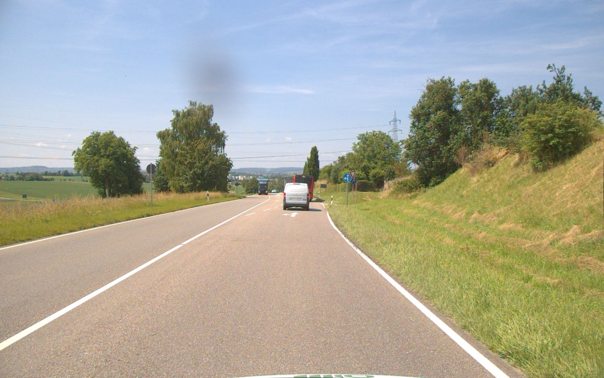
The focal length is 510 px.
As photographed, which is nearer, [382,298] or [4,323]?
[4,323]

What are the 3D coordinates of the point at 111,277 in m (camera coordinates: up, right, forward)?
(-1.46, -3.25, 8.47)

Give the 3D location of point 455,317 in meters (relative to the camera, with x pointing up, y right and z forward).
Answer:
(-1.51, 1.81, 6.16)

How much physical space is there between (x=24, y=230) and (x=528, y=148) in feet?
56.5

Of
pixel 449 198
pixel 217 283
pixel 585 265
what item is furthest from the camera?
pixel 449 198

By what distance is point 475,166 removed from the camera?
25.2 metres

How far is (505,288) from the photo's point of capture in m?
7.06

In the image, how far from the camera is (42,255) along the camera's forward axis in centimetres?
1094

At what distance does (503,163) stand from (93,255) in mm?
18238

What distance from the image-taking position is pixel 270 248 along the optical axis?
514 inches

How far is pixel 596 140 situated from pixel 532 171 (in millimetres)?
2506

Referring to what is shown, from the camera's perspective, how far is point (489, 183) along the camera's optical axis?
21788 millimetres

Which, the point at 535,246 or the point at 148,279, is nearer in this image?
the point at 148,279

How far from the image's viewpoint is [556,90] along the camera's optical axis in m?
49.2

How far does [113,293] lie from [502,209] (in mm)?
13195

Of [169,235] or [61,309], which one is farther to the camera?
[169,235]

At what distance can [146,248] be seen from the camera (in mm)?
12454

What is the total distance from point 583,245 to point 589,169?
5.39 metres

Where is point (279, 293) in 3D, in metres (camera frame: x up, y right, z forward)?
(-1.49, -0.40, 7.40)

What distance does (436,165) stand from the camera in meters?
52.1

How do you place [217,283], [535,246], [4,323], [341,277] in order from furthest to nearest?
1. [535,246]
2. [341,277]
3. [217,283]
4. [4,323]

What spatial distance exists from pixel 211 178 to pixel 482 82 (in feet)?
129

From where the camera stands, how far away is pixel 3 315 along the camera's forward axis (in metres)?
5.94
